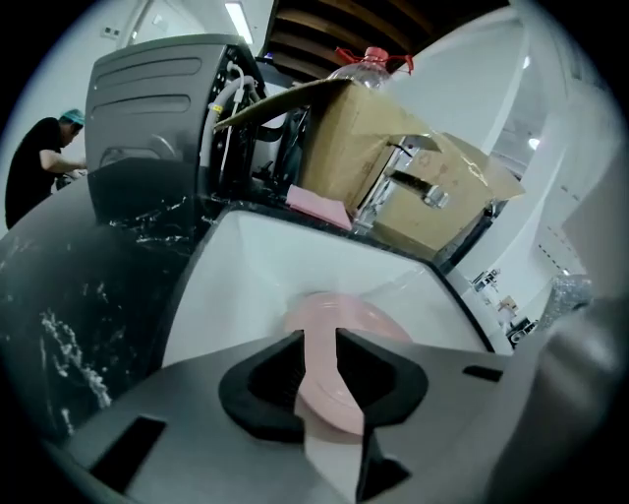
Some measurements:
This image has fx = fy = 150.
| white sink position in the image | x=264, y=257 |
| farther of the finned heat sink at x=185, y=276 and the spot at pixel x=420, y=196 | Can't see any finned heat sink |
